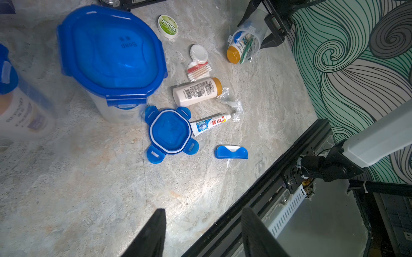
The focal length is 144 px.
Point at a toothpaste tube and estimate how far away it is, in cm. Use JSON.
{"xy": [209, 123], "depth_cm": 33.5}
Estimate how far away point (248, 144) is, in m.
0.387
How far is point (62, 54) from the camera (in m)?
0.118
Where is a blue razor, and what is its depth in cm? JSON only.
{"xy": [230, 152], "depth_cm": 35.0}
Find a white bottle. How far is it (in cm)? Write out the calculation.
Location: (196, 90)
Opposite edges: (173, 99), (221, 84)
Size in pixels = sqrt((221 - 173)^2 + (99 - 84)^2) = 50 px
Physical size ≈ 11.7 cm
Distance = focal length * physical size / size in pixels = 144 * 11.7 / 50 = 33.7 cm
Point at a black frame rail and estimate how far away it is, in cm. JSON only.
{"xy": [256, 195], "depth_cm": 37.0}
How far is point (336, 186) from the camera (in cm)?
57.0
